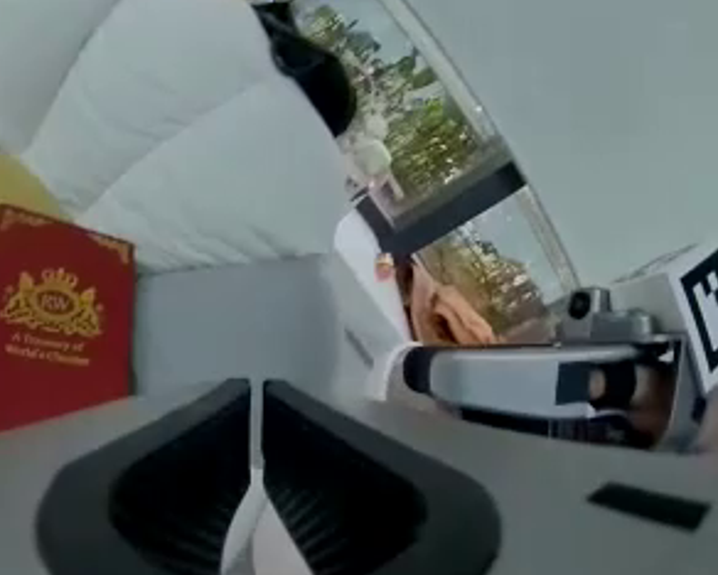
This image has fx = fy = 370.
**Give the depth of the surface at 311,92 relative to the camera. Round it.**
approx. 47 centimetres

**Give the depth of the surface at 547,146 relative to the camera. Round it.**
approx. 81 centimetres

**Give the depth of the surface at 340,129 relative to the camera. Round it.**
approx. 53 centimetres

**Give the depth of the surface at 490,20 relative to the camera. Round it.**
approx. 68 centimetres

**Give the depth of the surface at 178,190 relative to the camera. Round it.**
approx. 41 centimetres

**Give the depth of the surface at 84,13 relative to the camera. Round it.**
approx. 30 centimetres

